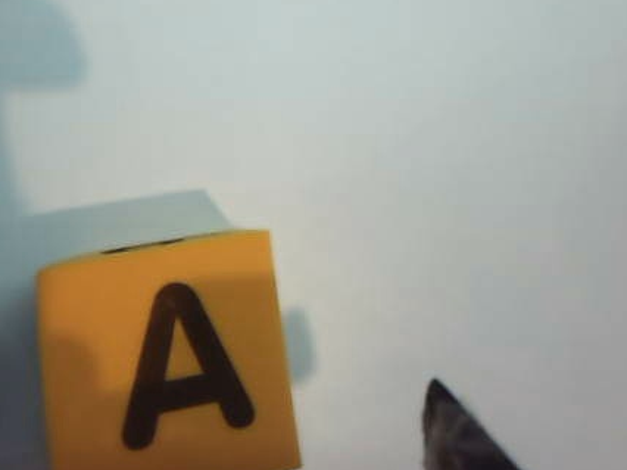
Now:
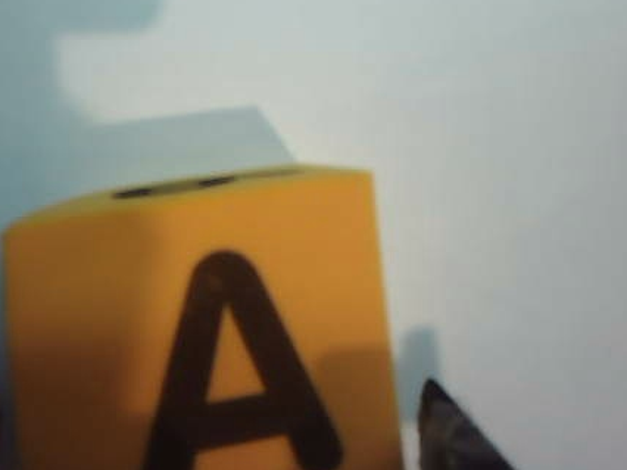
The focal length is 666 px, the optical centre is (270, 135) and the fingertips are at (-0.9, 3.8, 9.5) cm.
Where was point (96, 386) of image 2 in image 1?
[93, 372]
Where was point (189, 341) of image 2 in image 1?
[153, 340]
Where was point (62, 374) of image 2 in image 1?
[73, 363]
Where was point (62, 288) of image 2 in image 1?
[73, 308]
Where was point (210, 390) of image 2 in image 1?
[167, 372]
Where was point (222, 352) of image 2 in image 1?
[175, 348]
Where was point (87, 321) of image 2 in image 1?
[88, 329]
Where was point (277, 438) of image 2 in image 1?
[211, 403]
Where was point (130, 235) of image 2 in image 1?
[114, 273]
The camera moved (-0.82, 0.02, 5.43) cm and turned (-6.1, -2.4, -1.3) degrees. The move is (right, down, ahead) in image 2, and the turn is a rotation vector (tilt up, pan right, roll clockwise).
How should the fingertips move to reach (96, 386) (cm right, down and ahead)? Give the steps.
In image 1: (93, 372)
Lens distortion: small
With the camera's turn undone = (93, 372) rotated by (6.1, 2.4, 1.3) degrees = (123, 289)
Parallax in y = 289 - 386 = -97 px
Pixels from centre = 289 - 135 = 154 px
Depth = (focal length * move down - pixels from centre * move ahead) / parallax = (666 * 0.02 - 154 * 5.43) / (-97) = (13.32 - 836.22) / (-97) = -822.9 / (-97) = 8.5 cm
Right of the camera = (x - centre x) * depth / focal length = (96 - 270) * 8.5 / 666 = -2.2 cm
Down from the camera = (y - centre y) * depth / focal length = (386 - 135) * 8.5 / 666 = 3.2 cm
From the fingertips = (right, down, depth) - fingertips = (-2.2, 3.2, 8.5) - (-0.9, 3.8, 9.5) = (-1.3, -0.6, -1.0) cm
Between the fingers? maybe
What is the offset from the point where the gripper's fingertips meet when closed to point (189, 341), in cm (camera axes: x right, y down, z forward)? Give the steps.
In image 1: (153, 340)
Lens distortion: small
With the camera's turn undone = (153, 340) rotated by (6.1, 2.4, 1.3) degrees = (181, 261)
Parallax in y = 261 - 341 = -80 px
Pixels from centre = 261 - 135 = 126 px
Depth = (focal length * move down - pixels from centre * move ahead) / parallax = (666 * 0.02 - 126 * 5.43) / (-80) = (13.32 - 684.18) / (-80) = -670.86 / (-80) = 8.4 cm
Right of the camera = (x - centre x) * depth / focal length = (189 - 270) * 8.4 / 666 = -1.0 cm
Down from the camera = (y - centre y) * depth / focal length = (341 - 135) * 8.4 / 666 = 2.6 cm
From the fingertips = (right, down, depth) - fingertips = (-1.0, 2.6, 8.4) - (-0.9, 3.8, 9.5) = (-0.1, -1.2, -1.1) cm
Between the fingers? maybe
